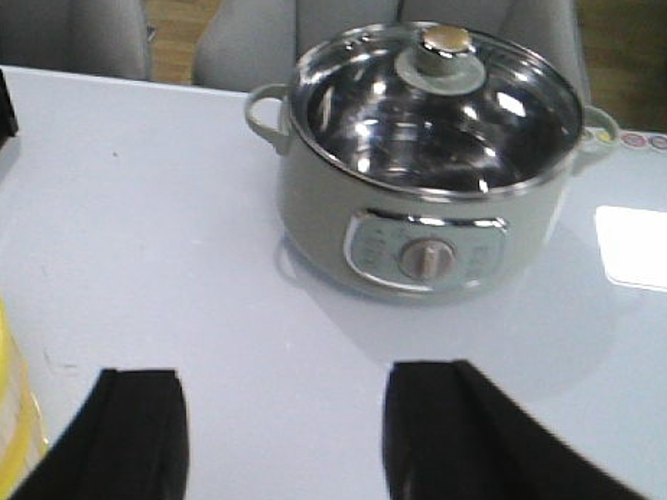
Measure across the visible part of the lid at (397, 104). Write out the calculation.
Physical size ≈ 23.5 cm
Endpoints: (289, 94), (581, 122)
Apparent size = sqrt((581 - 289)^2 + (122 - 94)^2) = 293 px
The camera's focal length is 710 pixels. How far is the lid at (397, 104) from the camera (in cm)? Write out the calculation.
Distance = focal length * physical size / apparent size = 710 * 23.5 / 293 = 56.9 cm
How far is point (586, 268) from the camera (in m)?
0.66
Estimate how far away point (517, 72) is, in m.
0.61
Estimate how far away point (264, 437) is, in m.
0.53
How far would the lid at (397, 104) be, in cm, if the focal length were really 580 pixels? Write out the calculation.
Distance = focal length * physical size / apparent size = 580 * 23.5 / 293 = 46.5 cm
